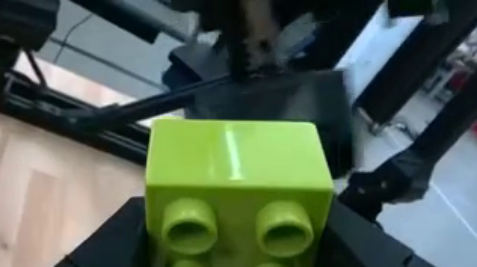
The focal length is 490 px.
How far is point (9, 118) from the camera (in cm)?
60.5
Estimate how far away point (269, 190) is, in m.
0.080
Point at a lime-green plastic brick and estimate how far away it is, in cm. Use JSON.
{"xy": [239, 177], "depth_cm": 8.1}
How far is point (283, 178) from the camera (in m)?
0.081
